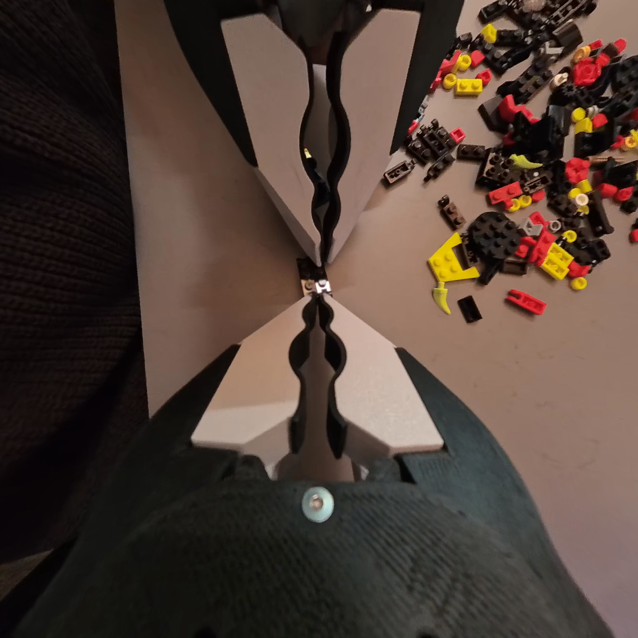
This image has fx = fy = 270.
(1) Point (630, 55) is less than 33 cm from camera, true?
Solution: Yes.
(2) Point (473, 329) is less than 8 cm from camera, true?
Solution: No.
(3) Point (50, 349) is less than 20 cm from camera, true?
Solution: Yes.
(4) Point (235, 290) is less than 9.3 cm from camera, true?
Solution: No.
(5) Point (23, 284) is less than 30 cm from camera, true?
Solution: Yes.
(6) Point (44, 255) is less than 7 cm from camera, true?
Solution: No.
